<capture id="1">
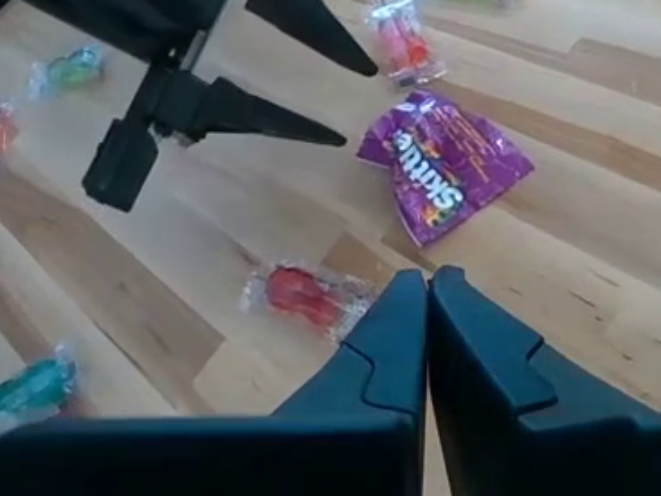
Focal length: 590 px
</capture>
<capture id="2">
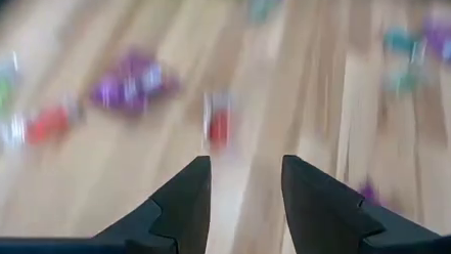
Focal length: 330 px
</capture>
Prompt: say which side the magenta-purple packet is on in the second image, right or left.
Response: left

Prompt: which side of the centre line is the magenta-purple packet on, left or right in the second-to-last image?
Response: right

